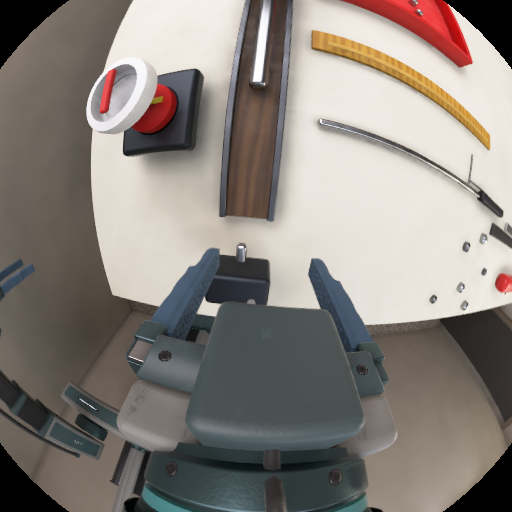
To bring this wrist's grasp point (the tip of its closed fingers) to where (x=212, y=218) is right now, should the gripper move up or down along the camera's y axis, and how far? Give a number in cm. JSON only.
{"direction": "up", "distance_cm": 6.6}

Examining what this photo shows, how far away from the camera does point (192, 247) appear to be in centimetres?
32.3

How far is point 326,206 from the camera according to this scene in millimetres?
282

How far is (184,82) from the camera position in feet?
0.548

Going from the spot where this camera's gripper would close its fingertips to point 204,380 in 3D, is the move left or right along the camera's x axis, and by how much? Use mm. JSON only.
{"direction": "left", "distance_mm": 17}

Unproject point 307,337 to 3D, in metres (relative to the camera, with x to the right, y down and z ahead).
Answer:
(0.012, 0.018, 0.040)

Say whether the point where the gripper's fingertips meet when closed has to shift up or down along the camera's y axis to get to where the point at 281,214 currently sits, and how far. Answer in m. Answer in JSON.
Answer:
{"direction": "up", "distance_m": 0.070}

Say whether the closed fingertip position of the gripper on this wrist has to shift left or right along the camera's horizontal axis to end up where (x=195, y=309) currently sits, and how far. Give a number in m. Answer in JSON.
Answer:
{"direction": "left", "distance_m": 0.044}

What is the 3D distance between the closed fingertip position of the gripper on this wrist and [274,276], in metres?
0.174

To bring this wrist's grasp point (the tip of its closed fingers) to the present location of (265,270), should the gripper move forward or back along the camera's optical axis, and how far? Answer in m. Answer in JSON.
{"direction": "forward", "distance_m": 0.067}

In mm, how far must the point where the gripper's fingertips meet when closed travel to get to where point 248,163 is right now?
157

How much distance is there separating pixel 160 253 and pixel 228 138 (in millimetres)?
237

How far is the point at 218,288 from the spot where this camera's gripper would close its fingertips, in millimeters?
82

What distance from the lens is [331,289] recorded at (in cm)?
11.9

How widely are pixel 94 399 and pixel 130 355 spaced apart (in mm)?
733

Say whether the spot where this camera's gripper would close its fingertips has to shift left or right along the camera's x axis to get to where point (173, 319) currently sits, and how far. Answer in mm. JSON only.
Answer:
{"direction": "left", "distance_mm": 47}

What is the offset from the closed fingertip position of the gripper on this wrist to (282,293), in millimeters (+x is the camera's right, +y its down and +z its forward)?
(42, 65, 184)

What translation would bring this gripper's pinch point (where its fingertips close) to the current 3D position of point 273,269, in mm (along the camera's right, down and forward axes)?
(23, 18, 164)

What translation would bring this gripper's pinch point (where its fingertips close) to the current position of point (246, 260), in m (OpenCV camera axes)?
(-0.021, 0.001, 0.087)

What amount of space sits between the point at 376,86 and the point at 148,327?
42.0 cm
